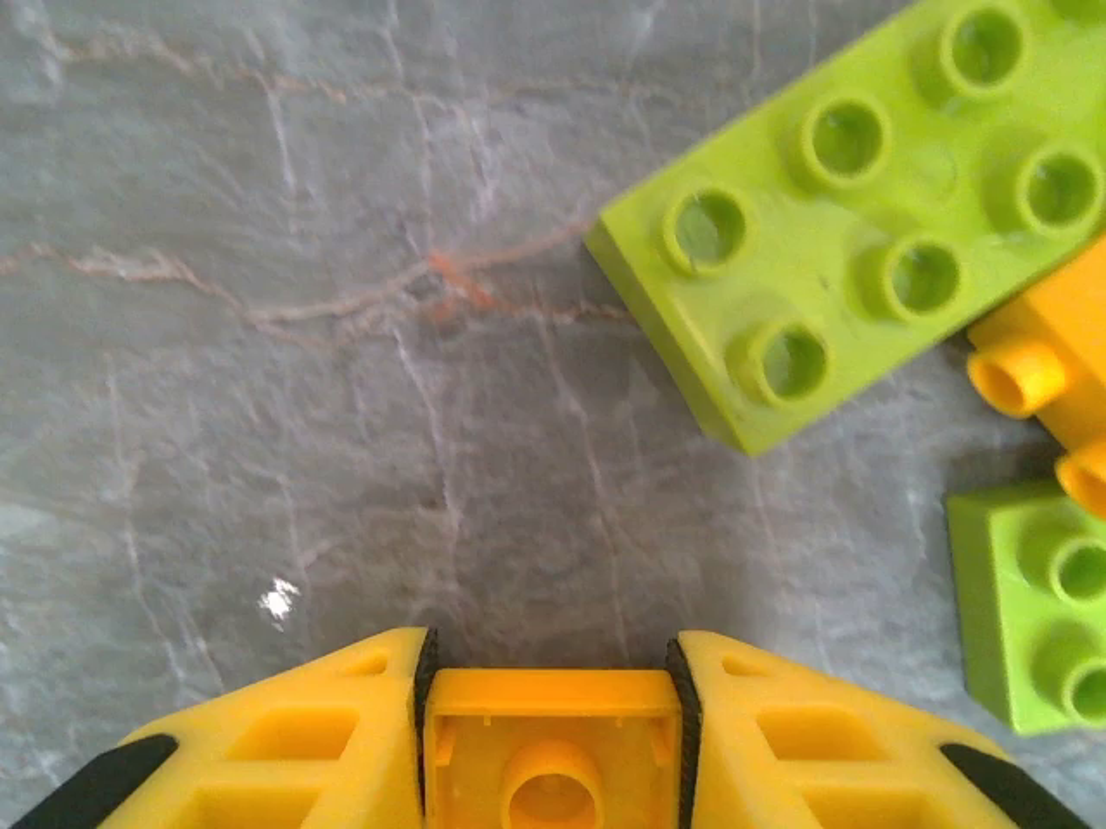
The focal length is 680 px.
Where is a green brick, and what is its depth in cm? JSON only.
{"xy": [858, 216], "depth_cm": 7.1}
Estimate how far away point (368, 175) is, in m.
0.088
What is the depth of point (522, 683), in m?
0.085
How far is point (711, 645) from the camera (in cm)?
8.5
